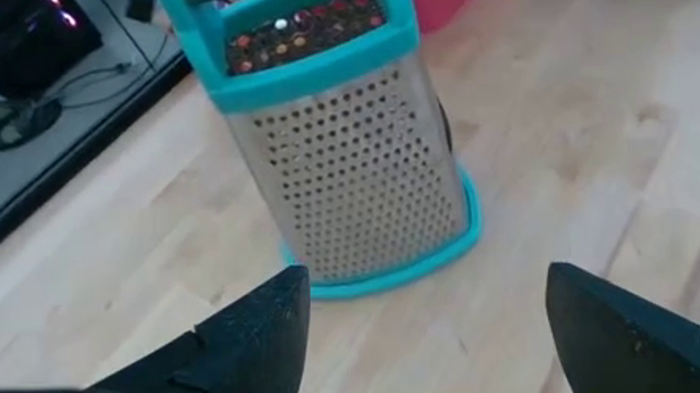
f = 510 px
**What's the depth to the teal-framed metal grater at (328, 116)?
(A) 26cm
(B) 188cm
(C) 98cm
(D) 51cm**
(A)

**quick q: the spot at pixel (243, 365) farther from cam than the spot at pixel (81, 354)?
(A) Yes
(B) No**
(B)

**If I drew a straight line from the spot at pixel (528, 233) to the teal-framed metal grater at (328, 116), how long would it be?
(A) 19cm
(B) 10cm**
(A)

